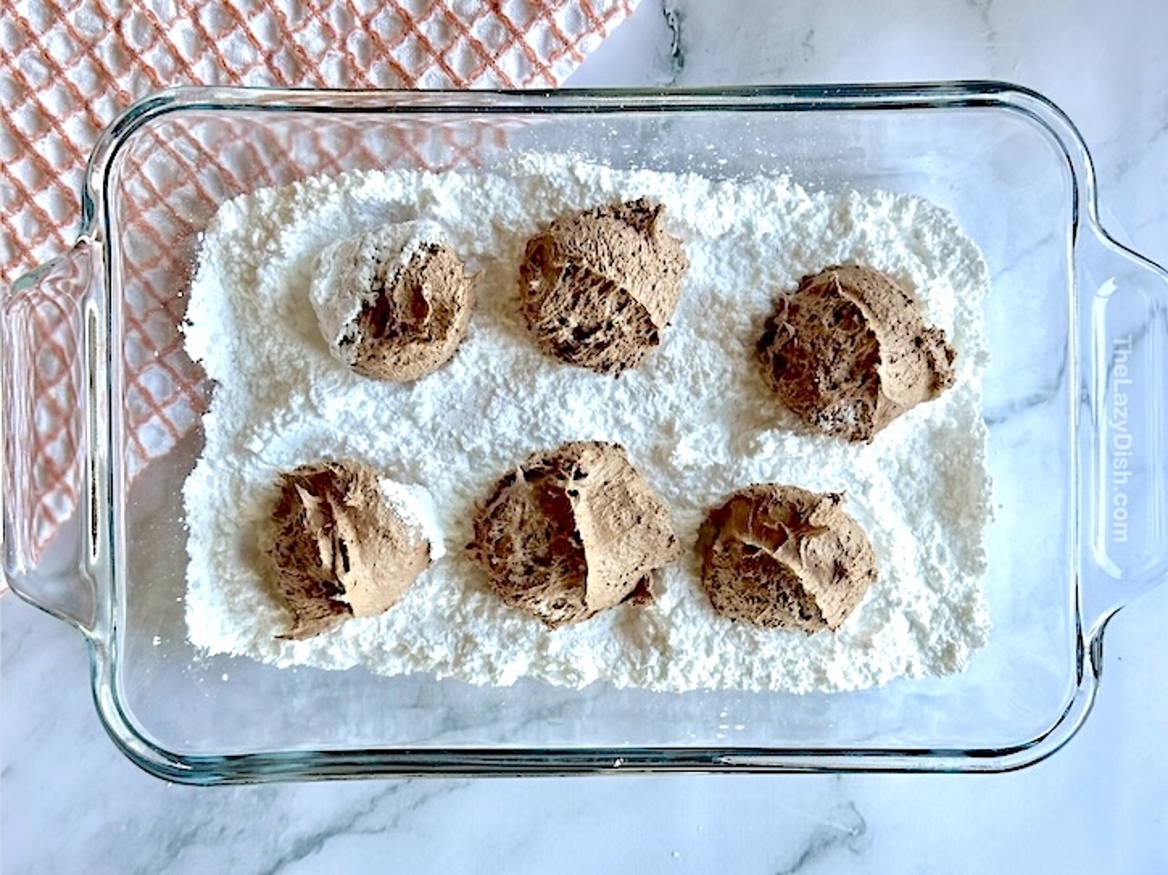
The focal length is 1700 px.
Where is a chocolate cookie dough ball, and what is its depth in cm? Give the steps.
Position in the image: (572, 534)
Endpoints: (471, 556), (667, 514)
Span in pixels = sqrt((667 - 471)^2 + (556 - 514)^2) = 200 px
Real span: about 5.2 cm
Depth = focal length * real span / span in pixels = 1700 * 5.2 / 200 = 44.2 cm
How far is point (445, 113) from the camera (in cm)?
45.0
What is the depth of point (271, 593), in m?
0.46
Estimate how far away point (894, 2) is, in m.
0.49
